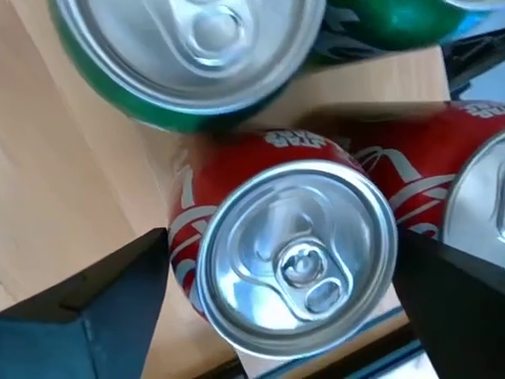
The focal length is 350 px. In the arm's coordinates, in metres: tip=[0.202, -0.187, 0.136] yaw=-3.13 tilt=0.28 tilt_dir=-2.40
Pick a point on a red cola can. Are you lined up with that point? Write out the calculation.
Red cola can: at (291, 253)
Where the gripper would land: (277, 249)
Error right in the picture ≈ -0.003 m
Error up in the picture ≈ 0.007 m
Picture right, in the arm's axes = (cos(yaw), sin(yaw)) = (cos(-3.13), sin(-3.13)) = (-1.000, -0.012)
Picture up, in the arm's axes = (-sin(yaw), cos(yaw)) = (0.012, -1.000)
Move = error right * picture right + error up * picture up = -0.003 * (-1.000, -0.012) + 0.007 * (0.012, -1.000) = (0.003, -0.007) m
Goal = tip + move = (0.202, -0.187) + (0.003, -0.007) = (0.205, -0.194) m
Distance to move = sqrt(0.003^2 + (-0.007)^2) = 0.008 m
Lined up (within 0.02 m)? 0.008 < 0.02, so yes
